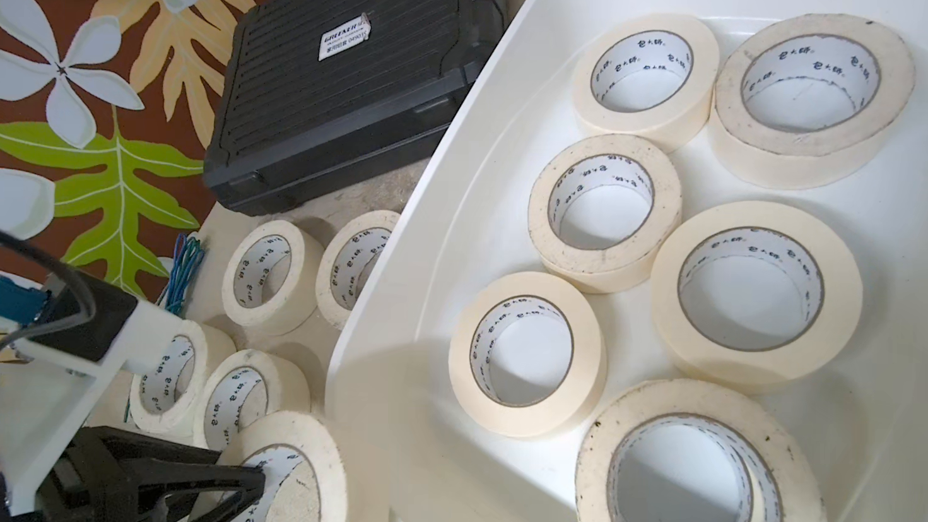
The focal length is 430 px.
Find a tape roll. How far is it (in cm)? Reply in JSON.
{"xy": [814, 84], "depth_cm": 33.1}
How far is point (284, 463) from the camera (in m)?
0.26
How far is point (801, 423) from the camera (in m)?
0.27
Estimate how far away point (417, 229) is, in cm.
33.2
